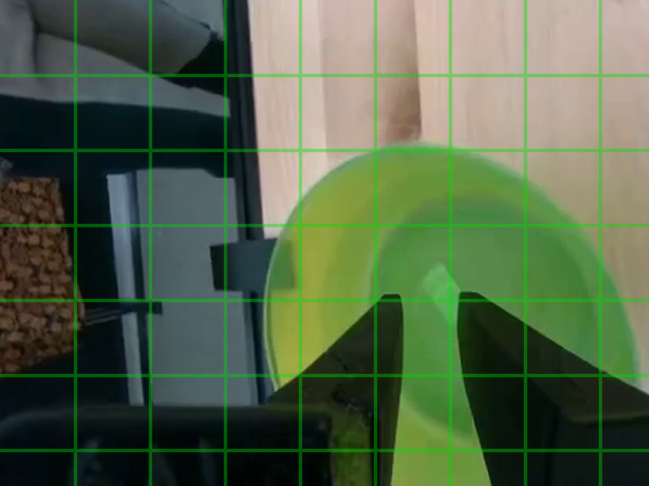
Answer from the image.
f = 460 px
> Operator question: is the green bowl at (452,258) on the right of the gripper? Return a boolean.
true
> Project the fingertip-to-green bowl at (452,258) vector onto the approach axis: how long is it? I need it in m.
approx. 0.054 m
